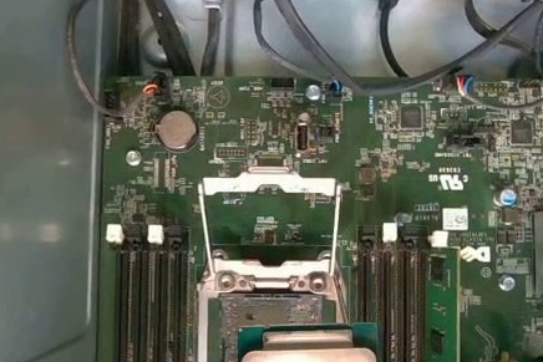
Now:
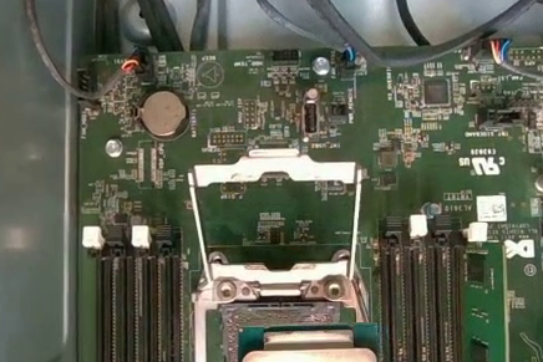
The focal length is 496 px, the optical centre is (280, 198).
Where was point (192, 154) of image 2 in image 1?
[200, 165]
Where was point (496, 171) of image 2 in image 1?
[460, 186]
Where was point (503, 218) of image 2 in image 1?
[465, 227]
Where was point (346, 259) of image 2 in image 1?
[328, 258]
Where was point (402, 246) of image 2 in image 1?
[377, 249]
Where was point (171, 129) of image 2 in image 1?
[183, 143]
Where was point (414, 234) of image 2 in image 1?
[386, 239]
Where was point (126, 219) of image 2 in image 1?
[142, 219]
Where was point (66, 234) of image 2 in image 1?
[91, 230]
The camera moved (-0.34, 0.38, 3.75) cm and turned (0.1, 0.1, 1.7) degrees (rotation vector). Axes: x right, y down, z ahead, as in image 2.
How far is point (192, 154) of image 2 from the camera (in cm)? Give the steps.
Match in image 1: (200, 165)
Lens distortion: small
With the camera's turn undone = (200, 165) rotated by (-0.1, -0.1, -1.7) degrees = (198, 168)
Shift in y = 168 - 154 = 14 px
Pixels from centre = 168 - 198 = -30 px
Depth = (focal length · move down - pixels from centre · move ahead) / shift = (496 · 0.38 - (-30) · 3.75) / 14 = (188.48 - (-112.5)) / 14 = 300.98 / 14 = 21.5 cm
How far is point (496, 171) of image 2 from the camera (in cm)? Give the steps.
Match in image 1: (460, 186)
Lens distortion: small
With the camera's turn undone = (460, 186) rotated by (-0.1, -0.1, -1.7) degrees = (459, 182)
Shift in x = 459 - 496 = -37 px
Pixels from centre = 459 - 280 = 179 px
Depth = (focal length · move right - pixels from centre · move ahead) / shift = (496 · (-0.34) - 179 · 3.75) / (-37) = (-168.64 - 671.25) / (-37) = -839.89 / (-37) = 22.7 cm
